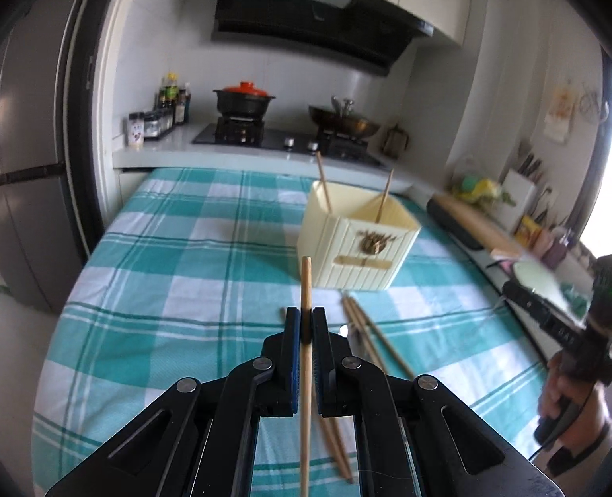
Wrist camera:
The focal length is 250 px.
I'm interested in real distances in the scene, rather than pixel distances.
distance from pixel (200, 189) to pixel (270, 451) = 0.57 meters
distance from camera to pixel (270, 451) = 0.18 meters
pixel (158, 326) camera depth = 0.25 meters
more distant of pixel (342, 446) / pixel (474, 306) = pixel (474, 306)
